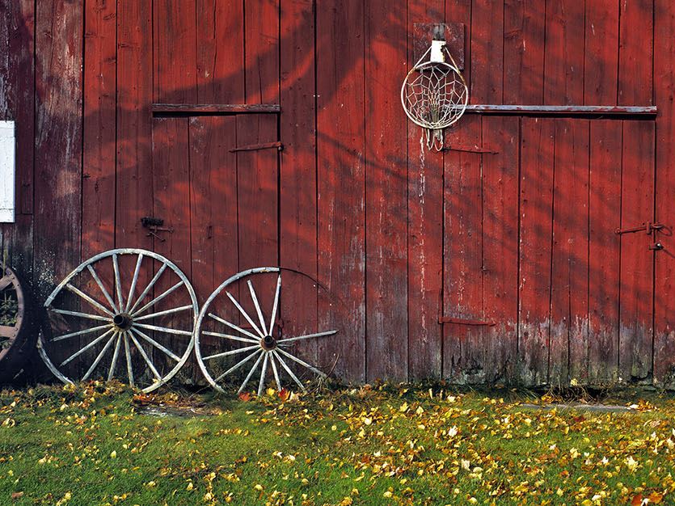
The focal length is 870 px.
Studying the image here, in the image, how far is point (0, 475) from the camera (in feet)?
14.4

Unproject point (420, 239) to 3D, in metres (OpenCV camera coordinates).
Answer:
(0.58, -0.09, 5.98)

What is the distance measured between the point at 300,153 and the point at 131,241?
4.40ft

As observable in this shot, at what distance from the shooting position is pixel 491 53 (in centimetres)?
589

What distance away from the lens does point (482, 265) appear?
19.5ft

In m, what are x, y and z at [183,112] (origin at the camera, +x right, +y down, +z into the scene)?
(-1.06, -0.98, 6.11)

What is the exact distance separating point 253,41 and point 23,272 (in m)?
2.29

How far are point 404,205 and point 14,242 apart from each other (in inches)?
108

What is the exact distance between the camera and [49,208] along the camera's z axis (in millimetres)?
6230

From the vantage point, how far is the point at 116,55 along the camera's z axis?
20.3 feet

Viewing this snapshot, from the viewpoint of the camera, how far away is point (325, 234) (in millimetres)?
6057

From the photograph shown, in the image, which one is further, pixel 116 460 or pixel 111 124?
pixel 111 124

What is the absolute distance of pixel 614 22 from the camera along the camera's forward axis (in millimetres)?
5787

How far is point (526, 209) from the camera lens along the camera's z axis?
19.3 ft

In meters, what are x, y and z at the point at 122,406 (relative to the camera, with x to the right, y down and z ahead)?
(-1.37, 0.98, 5.66)

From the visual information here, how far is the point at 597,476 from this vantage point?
13.2 ft

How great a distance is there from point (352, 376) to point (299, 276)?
2.61 ft

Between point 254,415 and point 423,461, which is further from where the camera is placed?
point 254,415

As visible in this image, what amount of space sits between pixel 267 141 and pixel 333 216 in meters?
0.70

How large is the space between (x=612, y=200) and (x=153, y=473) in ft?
11.3

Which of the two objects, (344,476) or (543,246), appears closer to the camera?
(344,476)
